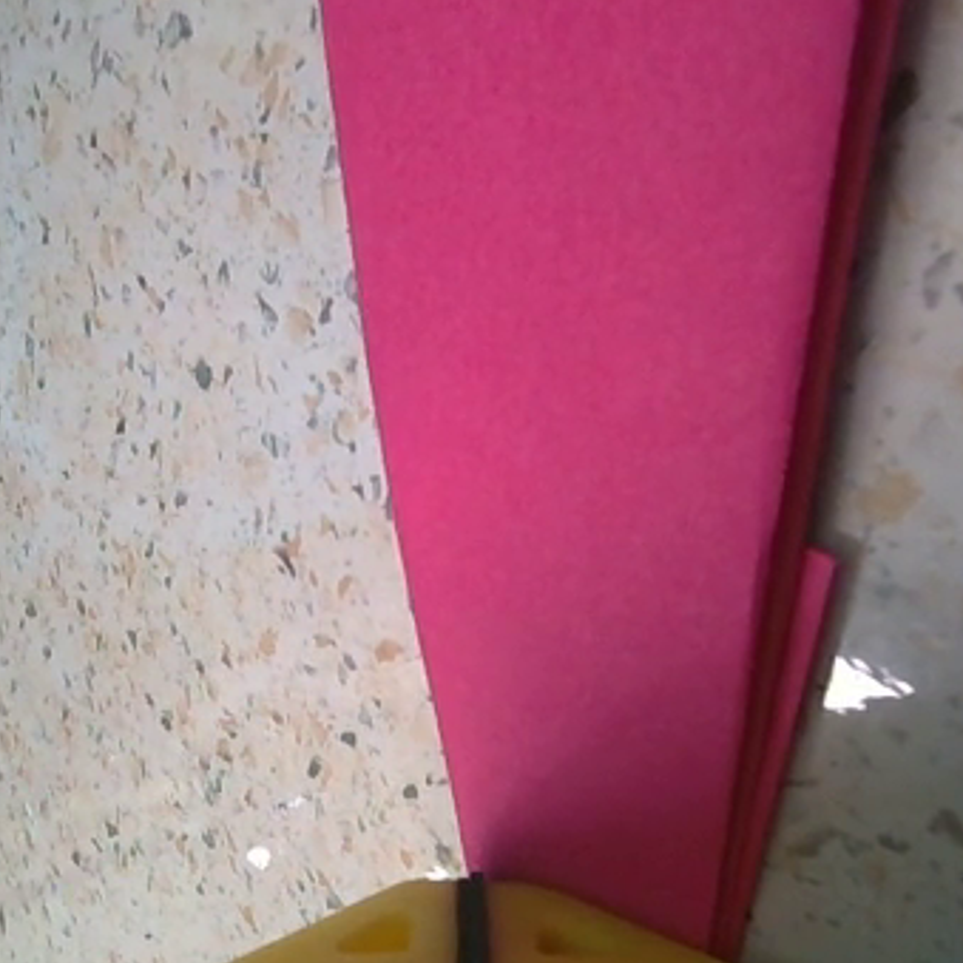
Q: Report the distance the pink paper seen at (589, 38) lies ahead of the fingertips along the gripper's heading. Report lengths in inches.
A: 0.5in from the fingertips.
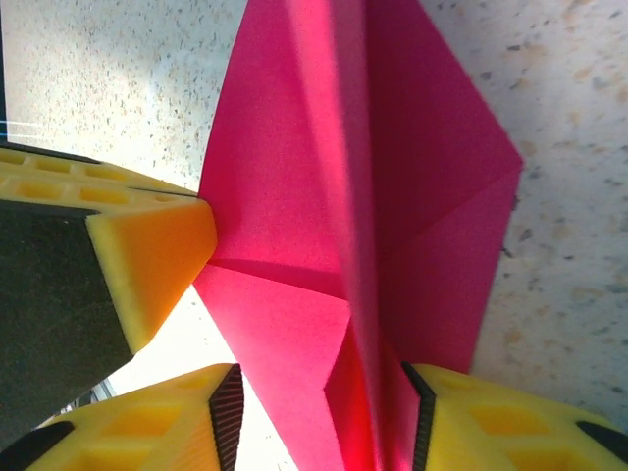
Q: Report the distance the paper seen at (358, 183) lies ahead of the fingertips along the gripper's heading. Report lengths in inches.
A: 0.8in from the fingertips.
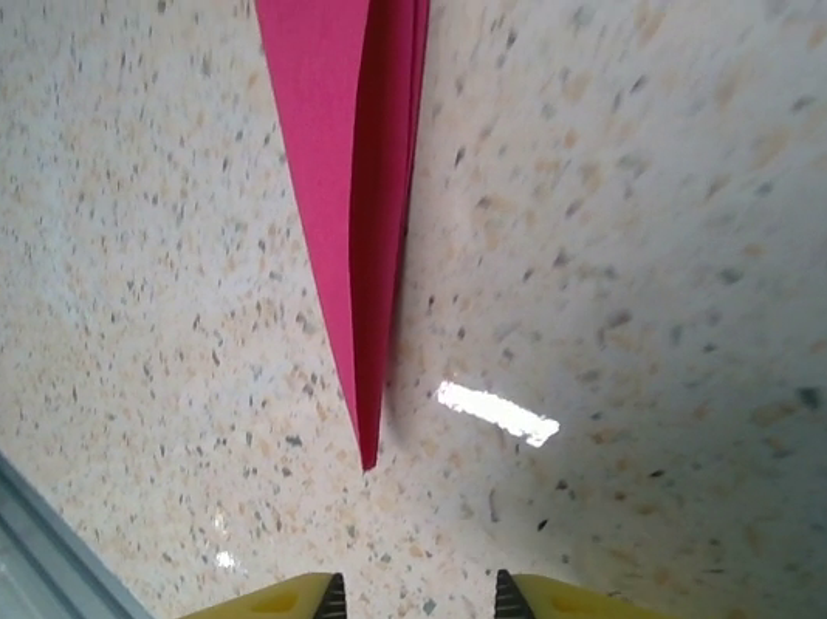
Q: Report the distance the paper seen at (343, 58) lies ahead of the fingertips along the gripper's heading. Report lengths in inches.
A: 2.1in from the fingertips.
